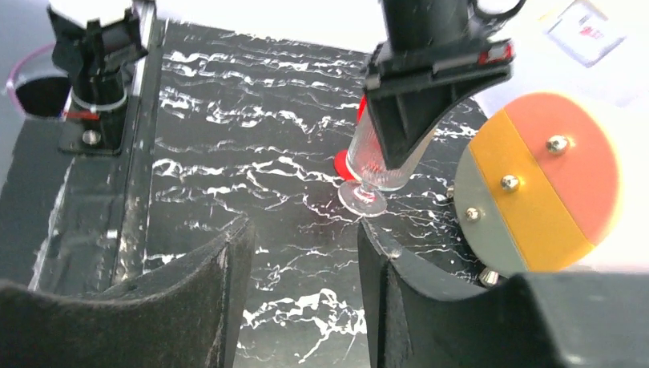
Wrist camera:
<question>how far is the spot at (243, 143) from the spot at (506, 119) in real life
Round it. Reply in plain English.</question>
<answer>It's about 38 cm.</answer>
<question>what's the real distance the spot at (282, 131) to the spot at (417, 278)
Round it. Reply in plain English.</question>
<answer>Best guess: 51 cm.</answer>
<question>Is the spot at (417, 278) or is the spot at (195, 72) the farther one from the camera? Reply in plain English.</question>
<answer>I'd go with the spot at (195, 72).</answer>
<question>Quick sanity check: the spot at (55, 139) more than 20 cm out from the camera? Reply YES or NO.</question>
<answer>YES.</answer>
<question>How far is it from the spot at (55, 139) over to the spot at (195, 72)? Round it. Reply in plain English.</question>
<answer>I get 24 cm.</answer>
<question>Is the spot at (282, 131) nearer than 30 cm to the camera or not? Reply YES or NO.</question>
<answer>NO.</answer>
